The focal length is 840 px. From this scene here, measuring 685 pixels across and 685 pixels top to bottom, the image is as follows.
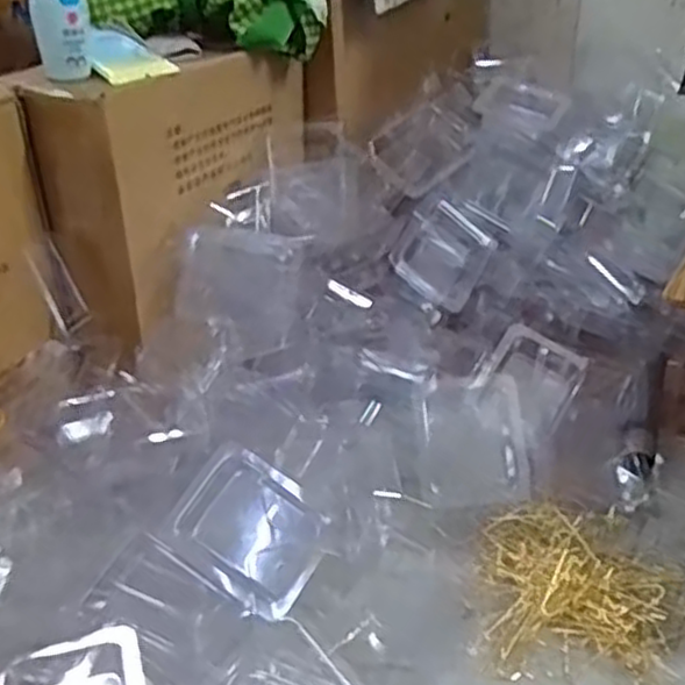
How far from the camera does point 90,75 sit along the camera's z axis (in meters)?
0.64

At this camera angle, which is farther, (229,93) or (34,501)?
(229,93)

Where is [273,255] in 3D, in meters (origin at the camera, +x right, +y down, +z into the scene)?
(-0.054, -0.068, 0.661)

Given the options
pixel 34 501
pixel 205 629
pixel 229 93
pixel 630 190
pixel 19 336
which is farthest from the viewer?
pixel 630 190

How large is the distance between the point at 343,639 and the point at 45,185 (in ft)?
1.31

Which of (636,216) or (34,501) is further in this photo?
(636,216)

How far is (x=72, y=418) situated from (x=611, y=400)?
0.44 meters

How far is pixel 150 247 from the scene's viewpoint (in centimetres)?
66.6

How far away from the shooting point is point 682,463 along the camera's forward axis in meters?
0.67

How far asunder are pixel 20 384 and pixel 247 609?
0.899 ft

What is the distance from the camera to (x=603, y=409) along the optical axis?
28.05 inches

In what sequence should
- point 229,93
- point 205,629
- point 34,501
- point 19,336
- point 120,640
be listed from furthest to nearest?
point 229,93, point 19,336, point 34,501, point 205,629, point 120,640

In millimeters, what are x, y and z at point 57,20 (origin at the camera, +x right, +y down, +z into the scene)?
(-200, -226, 600)

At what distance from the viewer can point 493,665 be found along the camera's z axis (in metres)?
0.48

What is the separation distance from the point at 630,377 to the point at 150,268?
0.41m

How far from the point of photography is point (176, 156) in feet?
2.19

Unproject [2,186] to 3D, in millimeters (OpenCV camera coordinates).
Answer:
(-242, -111, 606)

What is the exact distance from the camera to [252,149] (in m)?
0.76

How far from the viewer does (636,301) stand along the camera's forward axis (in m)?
0.74

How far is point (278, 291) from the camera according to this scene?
0.65m

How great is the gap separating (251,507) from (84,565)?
127mm

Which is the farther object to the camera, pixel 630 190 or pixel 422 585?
pixel 630 190

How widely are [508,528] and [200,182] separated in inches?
14.82
